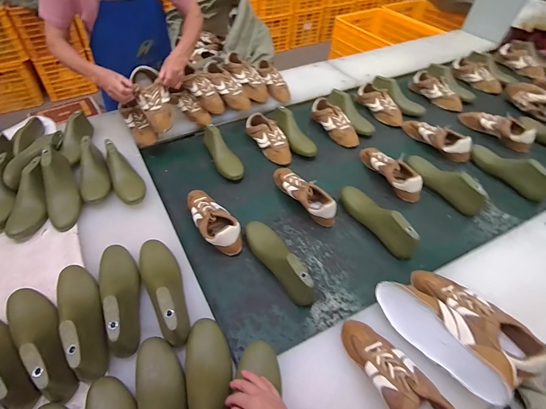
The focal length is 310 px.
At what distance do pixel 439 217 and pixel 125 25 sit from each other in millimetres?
1162

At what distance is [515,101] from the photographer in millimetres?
1421

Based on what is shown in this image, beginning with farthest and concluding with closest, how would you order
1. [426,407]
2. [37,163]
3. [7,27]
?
[7,27], [37,163], [426,407]

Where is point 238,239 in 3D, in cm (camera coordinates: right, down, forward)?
(-9.6, 9.3, 82.7)

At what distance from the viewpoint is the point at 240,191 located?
1.00 metres

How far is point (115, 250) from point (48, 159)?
0.34 m

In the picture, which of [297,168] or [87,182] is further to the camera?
[297,168]

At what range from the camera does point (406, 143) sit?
129.7 cm

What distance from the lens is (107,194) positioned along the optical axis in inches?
33.17

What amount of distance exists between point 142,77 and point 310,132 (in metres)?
0.65

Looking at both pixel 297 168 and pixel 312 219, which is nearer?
pixel 312 219

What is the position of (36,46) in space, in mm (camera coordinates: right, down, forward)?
(-1746, -1171, 2123)

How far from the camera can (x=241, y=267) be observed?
82.0cm

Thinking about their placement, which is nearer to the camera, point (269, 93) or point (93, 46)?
point (93, 46)

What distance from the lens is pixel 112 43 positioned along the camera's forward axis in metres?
0.99

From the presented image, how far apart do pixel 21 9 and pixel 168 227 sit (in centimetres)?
229.5

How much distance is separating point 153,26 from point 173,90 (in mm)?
216

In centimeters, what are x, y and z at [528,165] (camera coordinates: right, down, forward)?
(76.9, -11.9, 105.4)

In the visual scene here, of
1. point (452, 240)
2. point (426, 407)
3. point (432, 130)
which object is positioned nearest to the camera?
point (426, 407)

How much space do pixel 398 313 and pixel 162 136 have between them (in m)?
0.92

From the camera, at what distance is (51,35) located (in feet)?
3.01

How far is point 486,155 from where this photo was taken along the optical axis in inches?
45.16

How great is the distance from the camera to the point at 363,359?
0.60 metres
